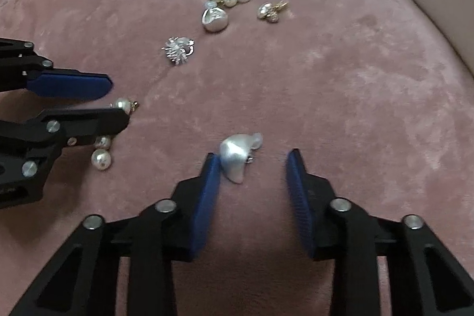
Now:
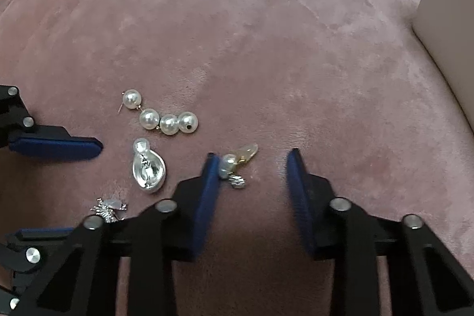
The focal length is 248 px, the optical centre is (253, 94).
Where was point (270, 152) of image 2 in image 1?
[300, 11]
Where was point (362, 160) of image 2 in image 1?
[357, 19]
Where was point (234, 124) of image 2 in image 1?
[275, 0]
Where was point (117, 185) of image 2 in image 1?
[192, 32]
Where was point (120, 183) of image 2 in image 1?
[195, 30]
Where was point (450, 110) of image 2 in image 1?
[415, 11]
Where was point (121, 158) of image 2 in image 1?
[195, 17]
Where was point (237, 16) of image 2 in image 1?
out of view
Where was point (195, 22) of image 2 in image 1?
out of view
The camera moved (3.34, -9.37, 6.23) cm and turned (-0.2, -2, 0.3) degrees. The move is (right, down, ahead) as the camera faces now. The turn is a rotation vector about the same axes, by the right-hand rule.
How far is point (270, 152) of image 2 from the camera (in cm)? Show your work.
Match in image 1: (300, 11)
Lens distortion: too large to triangulate
Estimated depth ≈ 11.9 cm
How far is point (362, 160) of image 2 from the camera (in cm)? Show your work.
Match in image 1: (357, 19)
Lens distortion: too large to triangulate
Estimated depth ≈ 11.3 cm
